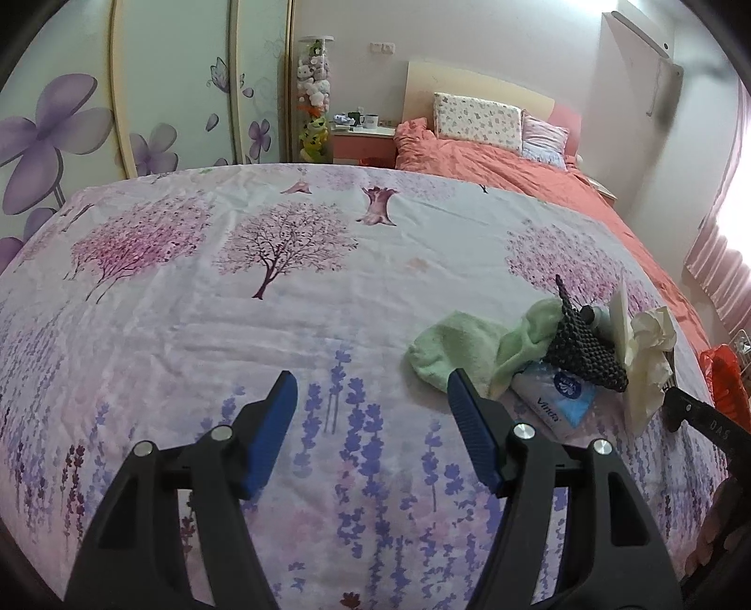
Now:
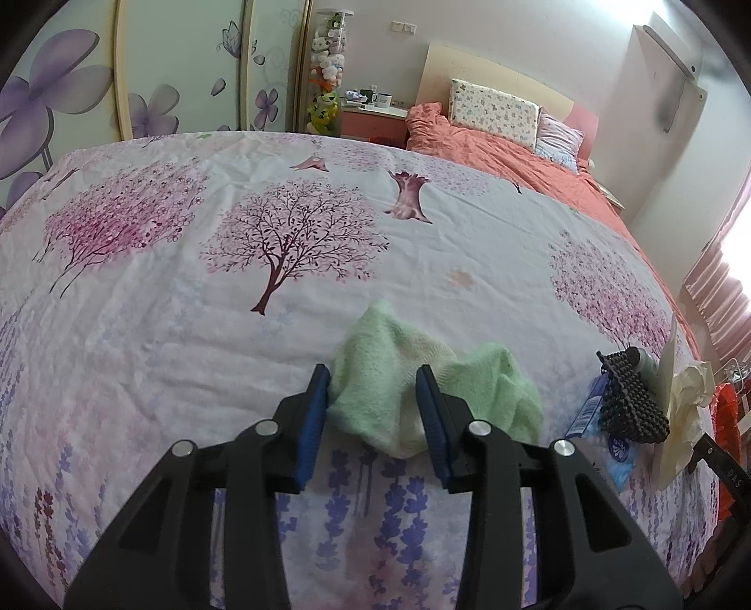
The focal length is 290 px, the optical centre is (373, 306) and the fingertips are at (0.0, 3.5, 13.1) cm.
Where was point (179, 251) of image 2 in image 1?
[195, 262]
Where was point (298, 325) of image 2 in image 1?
[287, 303]
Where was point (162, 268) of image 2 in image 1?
[183, 274]
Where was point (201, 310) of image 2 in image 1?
[215, 299]
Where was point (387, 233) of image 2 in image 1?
[357, 236]
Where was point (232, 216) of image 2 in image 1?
[235, 234]
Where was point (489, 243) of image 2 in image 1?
[447, 236]
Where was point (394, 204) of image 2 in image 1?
[365, 213]
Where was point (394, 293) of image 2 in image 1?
[361, 278]
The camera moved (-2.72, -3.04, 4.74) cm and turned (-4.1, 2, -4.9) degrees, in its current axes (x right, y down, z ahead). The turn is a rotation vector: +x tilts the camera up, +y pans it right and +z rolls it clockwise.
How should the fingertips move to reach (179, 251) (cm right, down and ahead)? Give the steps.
Match in image 1: (195, 262)
Lens distortion: too large to triangulate
Depth ≈ 16.1 cm
Right of the camera ≈ -13.2 cm
Down from the camera ≈ -3.7 cm
From the fingertips = (right, down, depth) - fingertips = (-13.2, -3.7, 16.1) - (0.0, 3.5, 13.1) = (-13.2, -7.2, 3.0) cm
Between the fingers? no
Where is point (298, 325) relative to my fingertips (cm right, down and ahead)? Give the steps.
Match in image 1: (287, 303)
Lens distortion: small
With the camera's turn undone = (287, 303) rotated by (4.1, -2, 4.9) degrees = (277, 274)
Parallax in y = 274 - 325 = -51 px
Pixels from centre = 274 - 306 = -32 px
Depth = (focal length × move down - pixels from centre × move ahead) / parallax = (290 × (-3.04) - (-32) × 4.74) / (-51) = (-881.6 - (-151.68)) / (-51) = -729.92 / (-51) = 14.3 cm
Right of the camera = (x - centre x) × depth / focal length = (298 - 373) × 14.3 / 290 = -3.7 cm
Down from the camera = (y - centre y) × depth / focal length = (325 - 306) × 14.3 / 290 = 0.9 cm
From the fingertips = (right, down, depth) - fingertips = (-3.7, 0.9, 14.3) - (0.0, 3.5, 13.1) = (-3.7, -2.6, 1.2) cm
Between the fingers? no
